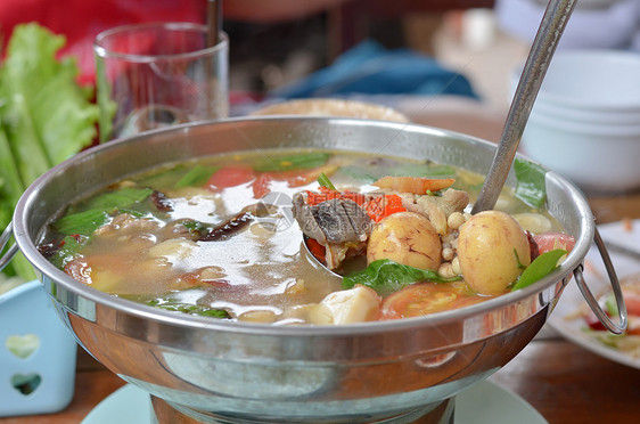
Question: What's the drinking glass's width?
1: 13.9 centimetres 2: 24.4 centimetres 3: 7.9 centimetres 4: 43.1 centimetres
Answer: 3

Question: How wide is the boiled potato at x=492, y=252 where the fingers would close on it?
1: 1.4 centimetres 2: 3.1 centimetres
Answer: 2

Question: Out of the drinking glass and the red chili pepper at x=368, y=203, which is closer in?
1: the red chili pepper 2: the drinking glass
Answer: 1

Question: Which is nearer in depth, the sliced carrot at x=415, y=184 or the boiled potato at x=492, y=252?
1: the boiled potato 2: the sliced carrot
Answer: 1

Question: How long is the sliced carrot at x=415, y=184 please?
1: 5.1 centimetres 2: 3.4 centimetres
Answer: 2

